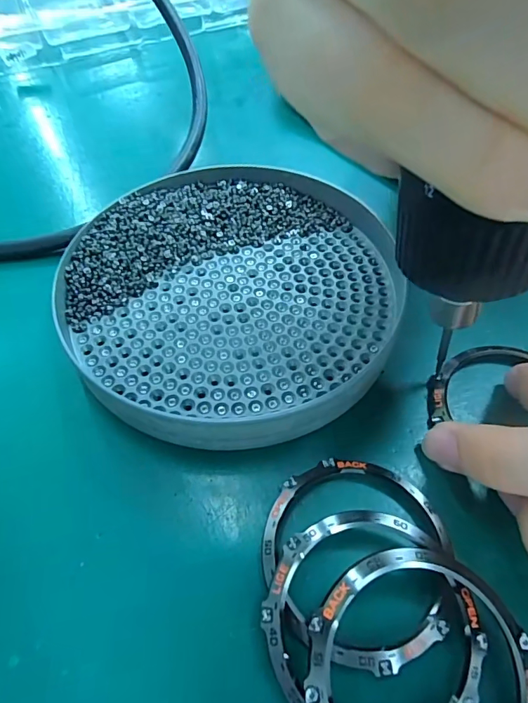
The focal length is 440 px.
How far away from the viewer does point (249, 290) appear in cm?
15.6

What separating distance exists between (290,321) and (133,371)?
5.3 cm

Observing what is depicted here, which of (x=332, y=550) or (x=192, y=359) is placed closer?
(x=332, y=550)

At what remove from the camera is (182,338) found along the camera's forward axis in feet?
0.472

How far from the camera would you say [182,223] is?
168 millimetres

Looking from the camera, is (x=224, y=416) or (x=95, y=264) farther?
(x=95, y=264)

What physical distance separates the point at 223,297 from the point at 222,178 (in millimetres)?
60

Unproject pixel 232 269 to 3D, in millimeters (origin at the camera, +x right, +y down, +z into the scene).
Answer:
(-11, -30, 163)

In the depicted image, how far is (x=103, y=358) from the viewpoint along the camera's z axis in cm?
13.9

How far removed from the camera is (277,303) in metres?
0.152

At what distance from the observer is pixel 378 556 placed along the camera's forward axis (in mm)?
101

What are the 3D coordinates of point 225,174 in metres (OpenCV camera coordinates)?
(-0.016, -0.073, 0.182)

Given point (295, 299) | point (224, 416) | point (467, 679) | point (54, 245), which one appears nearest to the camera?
point (467, 679)

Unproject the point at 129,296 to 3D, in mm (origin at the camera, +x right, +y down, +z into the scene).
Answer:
(-47, -19, 153)

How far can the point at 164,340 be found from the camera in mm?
144

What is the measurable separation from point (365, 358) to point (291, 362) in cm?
2.3

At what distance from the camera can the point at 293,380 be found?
0.441ft

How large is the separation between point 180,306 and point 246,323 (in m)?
0.024

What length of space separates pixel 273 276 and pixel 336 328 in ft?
0.103

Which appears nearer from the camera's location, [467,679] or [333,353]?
[467,679]

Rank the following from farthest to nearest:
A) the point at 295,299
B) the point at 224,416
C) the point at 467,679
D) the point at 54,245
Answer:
the point at 54,245
the point at 295,299
the point at 224,416
the point at 467,679

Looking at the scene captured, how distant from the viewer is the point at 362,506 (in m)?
0.112

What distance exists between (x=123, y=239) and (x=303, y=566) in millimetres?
123
